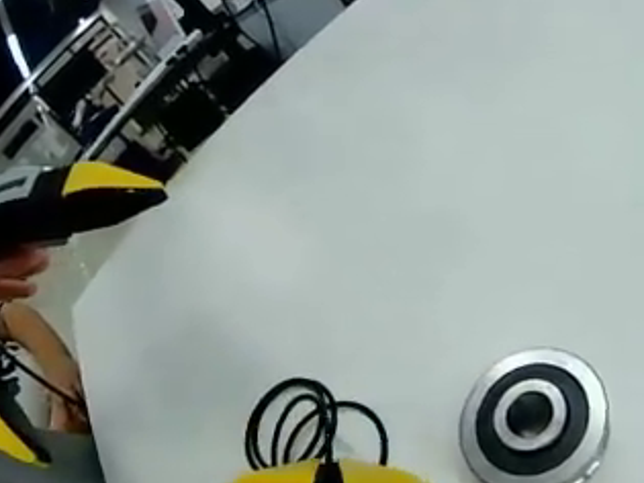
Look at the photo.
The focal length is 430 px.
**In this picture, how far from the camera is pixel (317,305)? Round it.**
20 centimeters

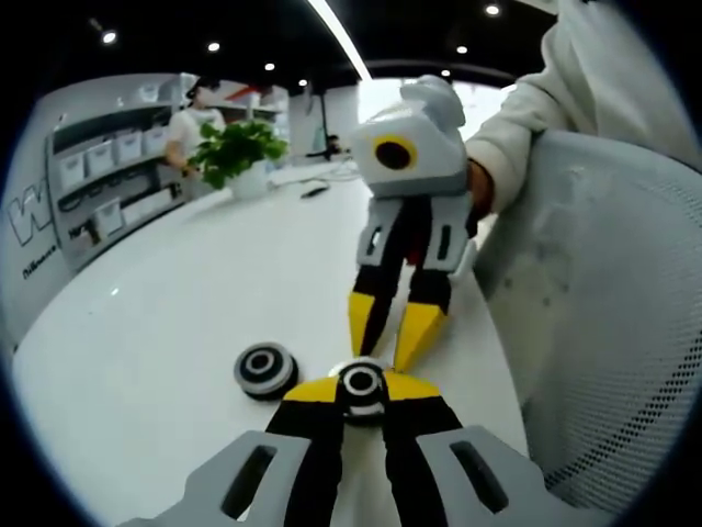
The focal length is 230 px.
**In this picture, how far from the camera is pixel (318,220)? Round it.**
43 centimeters

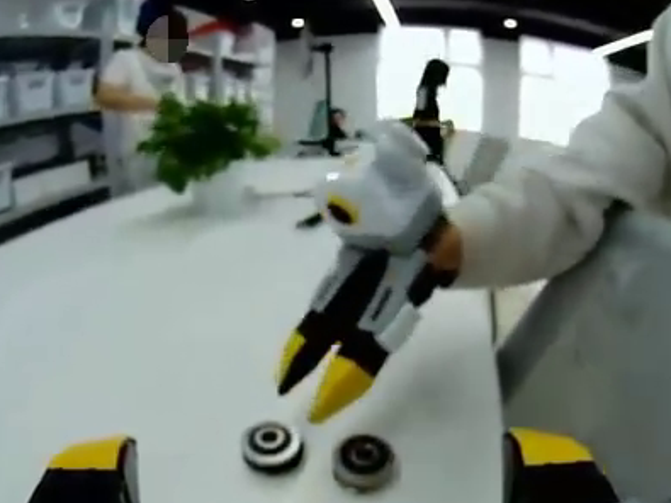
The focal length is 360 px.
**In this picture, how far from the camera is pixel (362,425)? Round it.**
26 centimeters

